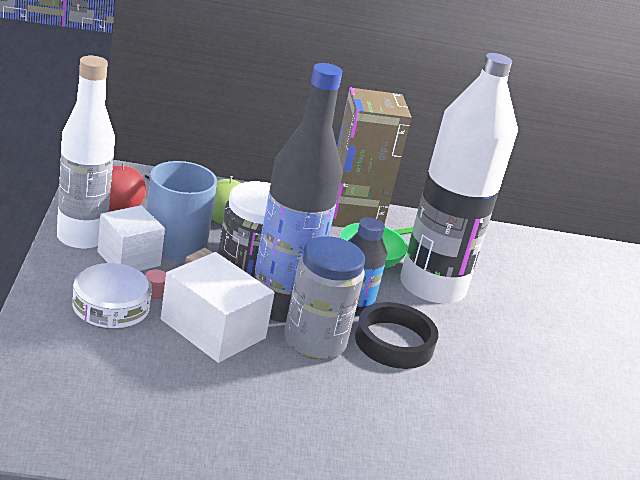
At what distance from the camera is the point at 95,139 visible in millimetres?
1145

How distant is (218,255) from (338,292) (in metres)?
0.158

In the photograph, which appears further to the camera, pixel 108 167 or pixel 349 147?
pixel 349 147

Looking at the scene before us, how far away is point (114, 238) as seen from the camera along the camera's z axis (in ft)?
3.841

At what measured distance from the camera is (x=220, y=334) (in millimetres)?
1062

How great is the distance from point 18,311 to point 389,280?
45.8 centimetres

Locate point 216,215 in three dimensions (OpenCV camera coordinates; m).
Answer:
(-0.134, -0.032, 1.296)

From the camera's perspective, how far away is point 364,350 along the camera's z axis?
113.9cm

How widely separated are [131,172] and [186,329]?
0.897ft

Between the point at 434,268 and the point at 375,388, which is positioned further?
the point at 434,268

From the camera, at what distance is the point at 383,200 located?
4.445 ft

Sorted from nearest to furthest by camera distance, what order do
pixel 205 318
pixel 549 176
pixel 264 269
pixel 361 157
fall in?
pixel 205 318 → pixel 264 269 → pixel 361 157 → pixel 549 176

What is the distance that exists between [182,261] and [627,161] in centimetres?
93.1

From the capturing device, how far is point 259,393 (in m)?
1.050

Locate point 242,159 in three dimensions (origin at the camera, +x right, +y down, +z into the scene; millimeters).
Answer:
(-139, -144, 1797)

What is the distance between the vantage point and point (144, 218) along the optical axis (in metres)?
1.194

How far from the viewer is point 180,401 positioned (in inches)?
40.07
